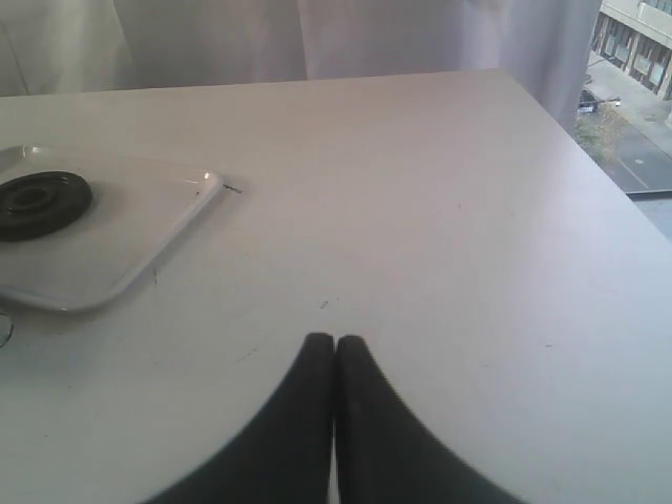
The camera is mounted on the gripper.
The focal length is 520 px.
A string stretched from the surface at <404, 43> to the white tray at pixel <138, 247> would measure 47.2 cm.
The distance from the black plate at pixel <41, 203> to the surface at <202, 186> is 13.1 cm.
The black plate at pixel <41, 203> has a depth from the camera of 43.6 cm.
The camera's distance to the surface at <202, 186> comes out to 47.6 cm.
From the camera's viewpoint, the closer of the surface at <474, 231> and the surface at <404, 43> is the surface at <474, 231>.
